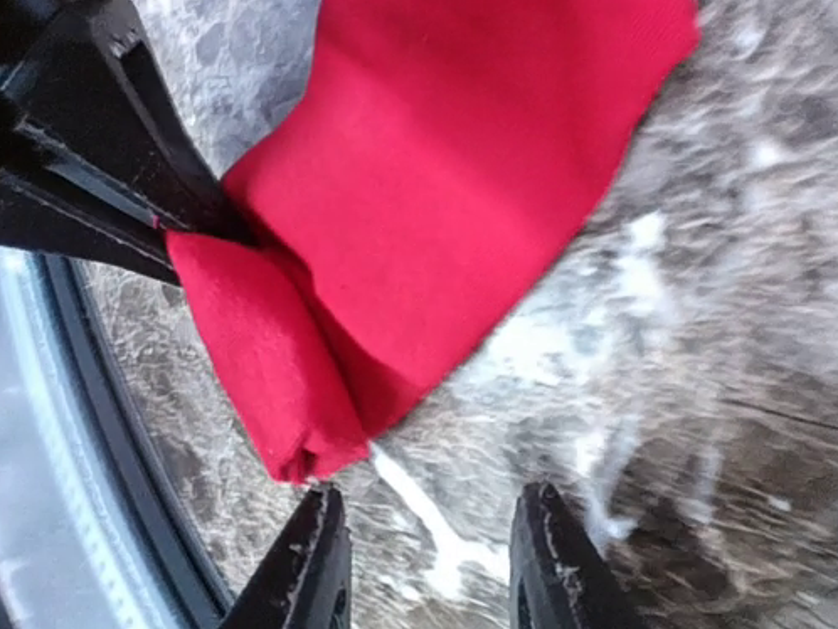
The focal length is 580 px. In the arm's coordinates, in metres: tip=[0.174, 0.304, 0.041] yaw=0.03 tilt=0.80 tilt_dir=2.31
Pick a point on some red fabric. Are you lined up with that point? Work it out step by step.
Red fabric: at (500, 41)
Where the gripper would land, going straight down: (533, 458)
Offset right in the picture: about -0.003 m
Offset up in the picture: about 0.081 m
Picture right, in the arm's axes = (cos(yaw), sin(yaw)) = (cos(0.03), sin(0.03)) = (1.000, 0.030)
Picture up, in the arm's axes = (-sin(yaw), cos(yaw)) = (-0.030, 1.000)
Move = offset right * picture right + offset up * picture up = -0.003 * (1.000, 0.030) + 0.081 * (-0.030, 1.000) = (-0.005, 0.081) m
New position = tip + move = (0.174, 0.304) + (-0.005, 0.081) = (0.169, 0.385) m
Distance to move = sqrt((-0.005)^2 + 0.081^2) = 0.081 m
Lined up (within 0.02 m)? 0.081 >= 0.02, so no
